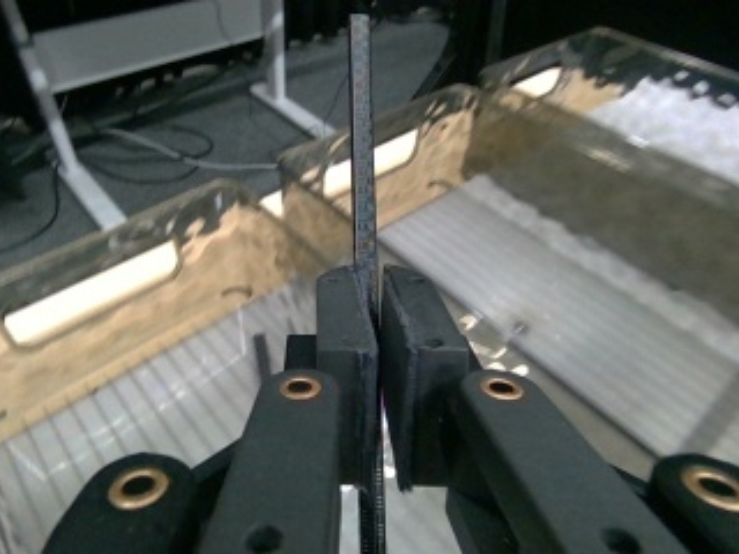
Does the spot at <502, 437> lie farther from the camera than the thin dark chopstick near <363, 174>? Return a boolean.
False
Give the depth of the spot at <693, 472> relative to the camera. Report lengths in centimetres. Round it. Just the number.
6
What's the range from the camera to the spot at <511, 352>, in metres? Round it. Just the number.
0.28
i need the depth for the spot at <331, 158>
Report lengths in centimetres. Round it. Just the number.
29
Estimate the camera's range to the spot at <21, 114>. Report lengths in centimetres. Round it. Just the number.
157
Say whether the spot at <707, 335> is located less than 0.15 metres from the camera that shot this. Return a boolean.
False
